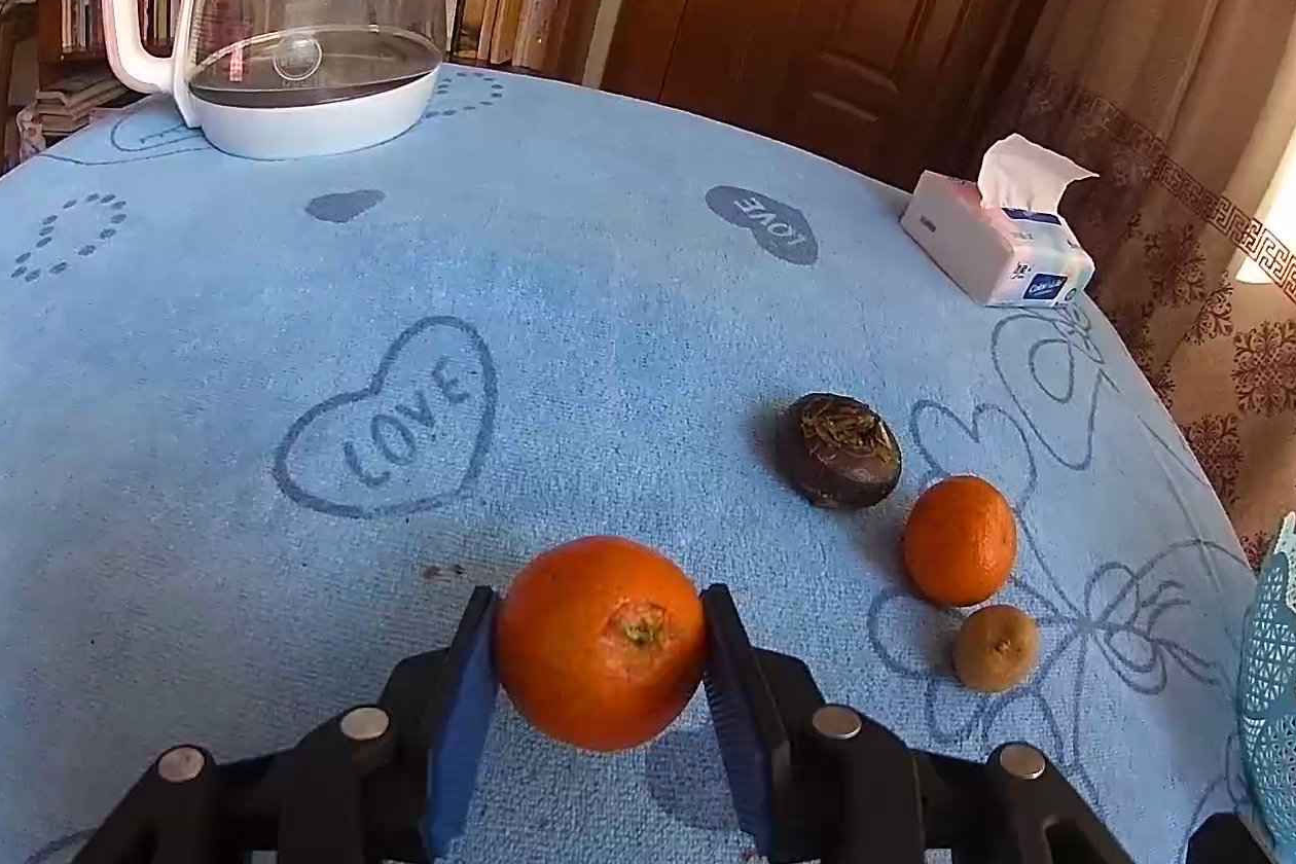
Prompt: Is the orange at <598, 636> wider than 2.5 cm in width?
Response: Yes.

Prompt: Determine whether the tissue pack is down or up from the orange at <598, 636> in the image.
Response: Up.

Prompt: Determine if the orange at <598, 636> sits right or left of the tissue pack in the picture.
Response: Left.

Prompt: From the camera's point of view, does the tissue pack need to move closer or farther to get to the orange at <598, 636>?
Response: Closer.

